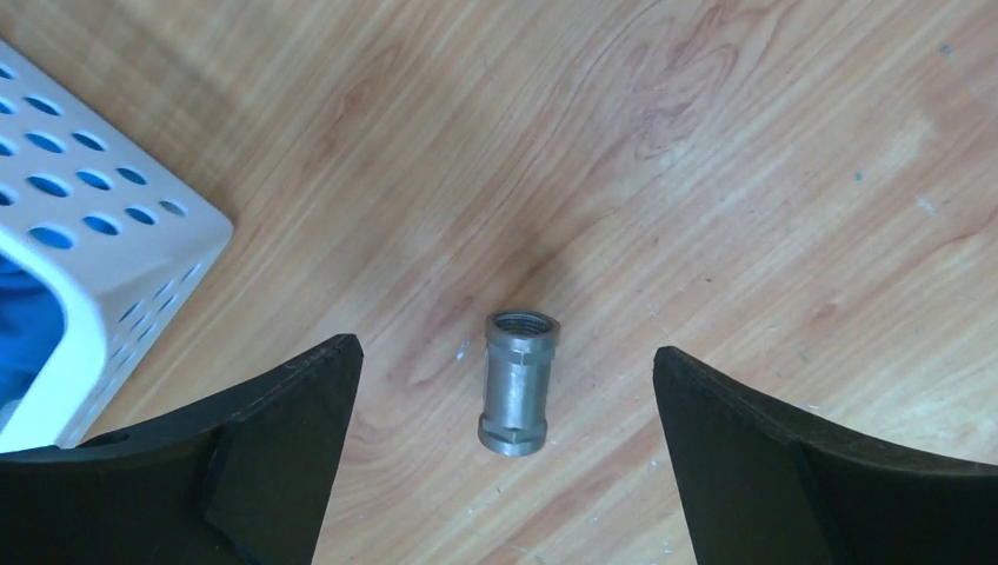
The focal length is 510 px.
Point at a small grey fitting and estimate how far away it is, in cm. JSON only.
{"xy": [521, 330], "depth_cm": 17.1}
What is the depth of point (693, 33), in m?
0.165
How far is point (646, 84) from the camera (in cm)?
17.0
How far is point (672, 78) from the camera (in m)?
0.170
